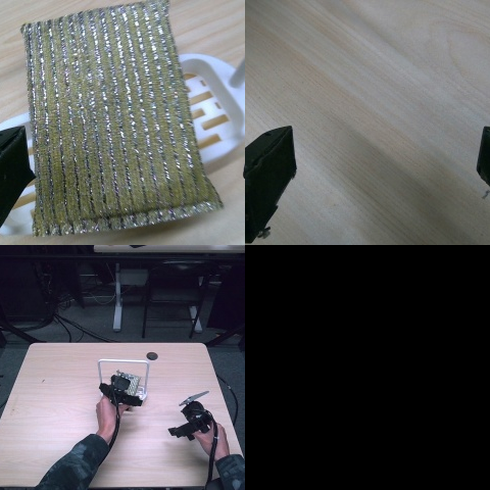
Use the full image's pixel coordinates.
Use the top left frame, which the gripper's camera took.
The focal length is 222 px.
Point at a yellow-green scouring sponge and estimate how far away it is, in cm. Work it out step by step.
Pixel: (114, 117)
Opposite edges: (32, 131), (189, 105)
Span in the image = √((189 − 32)² + (131 − 105)²) = 159 px
Real span ≈ 8.2 cm
Distance = focal length × real span ÷ span in the image = 222 × 8.2 ÷ 159 = 11.4 cm
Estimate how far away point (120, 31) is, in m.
0.131
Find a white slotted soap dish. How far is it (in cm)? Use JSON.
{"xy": [227, 109], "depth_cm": 13.1}
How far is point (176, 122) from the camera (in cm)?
11.1
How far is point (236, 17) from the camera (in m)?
0.174
